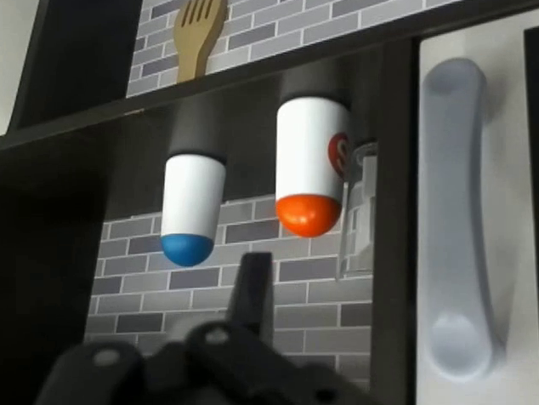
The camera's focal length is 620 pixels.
Input: I'm wondering how far the blue cap located at (187,248) is from the wooden fork located at (202,14).
Options: 233 millimetres | 463 millimetres
Output: 233 millimetres
Input: How wide must the gripper open to fit around the orange cap located at (308,212)?
Output: 18 millimetres.
Input: Which one's nearer, the orange cap located at (308,212) or the grey handle located at (451,269)?
Options: the grey handle | the orange cap
Output: the grey handle
Input: I want the one farther from the camera, the wooden fork located at (202,14) or the blue cap located at (187,248).
Options: the blue cap | the wooden fork
Output: the wooden fork
Input: Okay, and how long is the orange cap located at (308,212)?
Options: 26 millimetres | 14 millimetres
Output: 26 millimetres
